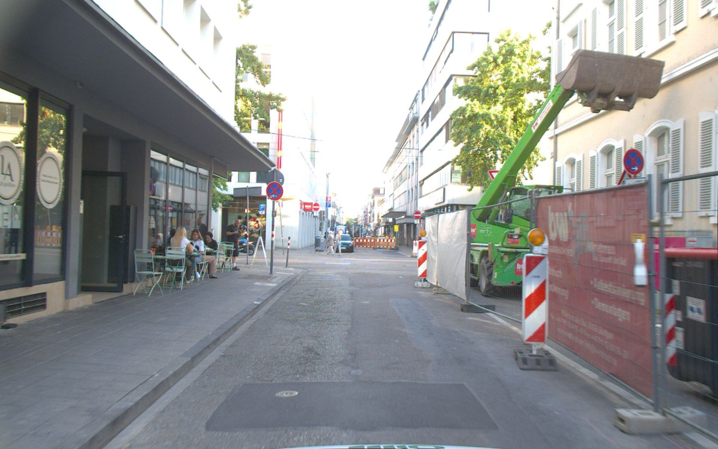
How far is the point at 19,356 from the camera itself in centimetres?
658

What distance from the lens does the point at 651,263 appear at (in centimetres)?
507

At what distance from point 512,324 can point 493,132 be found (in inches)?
1176

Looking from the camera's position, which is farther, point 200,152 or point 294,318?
point 200,152

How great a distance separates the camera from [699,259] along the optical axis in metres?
5.90

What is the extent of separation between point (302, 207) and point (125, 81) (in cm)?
4136

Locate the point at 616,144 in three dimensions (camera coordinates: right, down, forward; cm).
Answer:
(679, -197, 1631)

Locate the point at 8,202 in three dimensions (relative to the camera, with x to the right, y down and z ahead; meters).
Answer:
(-4.67, -0.23, 7.91)

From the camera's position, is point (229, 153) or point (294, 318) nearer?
point (294, 318)

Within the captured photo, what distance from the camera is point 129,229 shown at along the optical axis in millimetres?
12751

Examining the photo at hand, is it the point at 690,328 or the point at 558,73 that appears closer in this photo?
the point at 690,328

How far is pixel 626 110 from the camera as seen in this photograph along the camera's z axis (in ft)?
51.7

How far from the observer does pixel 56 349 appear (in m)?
6.96

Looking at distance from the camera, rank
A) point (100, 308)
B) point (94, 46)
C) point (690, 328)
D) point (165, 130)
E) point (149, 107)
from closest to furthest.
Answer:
point (690, 328)
point (94, 46)
point (100, 308)
point (149, 107)
point (165, 130)

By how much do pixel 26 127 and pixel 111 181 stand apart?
2994 mm

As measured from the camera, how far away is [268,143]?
145 ft

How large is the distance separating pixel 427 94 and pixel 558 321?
53.2m

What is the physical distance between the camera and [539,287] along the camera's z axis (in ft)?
24.1

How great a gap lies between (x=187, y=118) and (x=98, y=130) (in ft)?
5.59

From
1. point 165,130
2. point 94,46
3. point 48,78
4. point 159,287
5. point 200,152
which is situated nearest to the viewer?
point 94,46

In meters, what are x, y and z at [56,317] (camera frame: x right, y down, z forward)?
(-4.66, 1.40, 9.13)

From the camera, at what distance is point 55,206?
9225 millimetres

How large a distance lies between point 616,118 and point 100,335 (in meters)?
14.0
